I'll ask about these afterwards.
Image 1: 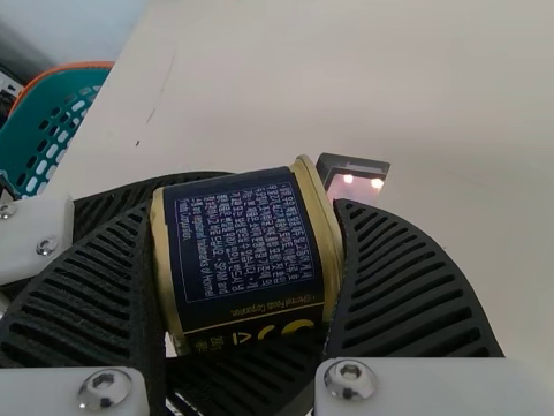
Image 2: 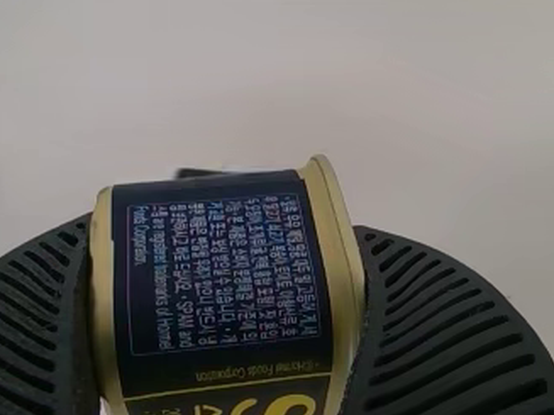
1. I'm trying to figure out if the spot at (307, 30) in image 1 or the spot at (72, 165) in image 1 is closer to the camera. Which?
the spot at (307, 30) in image 1
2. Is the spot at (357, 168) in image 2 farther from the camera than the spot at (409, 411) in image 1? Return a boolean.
true
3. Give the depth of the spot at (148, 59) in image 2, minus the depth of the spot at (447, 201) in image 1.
13.0 cm
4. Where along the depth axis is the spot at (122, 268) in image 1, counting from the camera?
9.7 cm
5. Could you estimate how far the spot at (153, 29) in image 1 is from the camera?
57.6 cm
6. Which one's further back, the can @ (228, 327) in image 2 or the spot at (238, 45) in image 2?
the spot at (238, 45) in image 2
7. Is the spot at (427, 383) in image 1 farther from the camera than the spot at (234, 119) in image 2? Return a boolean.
false
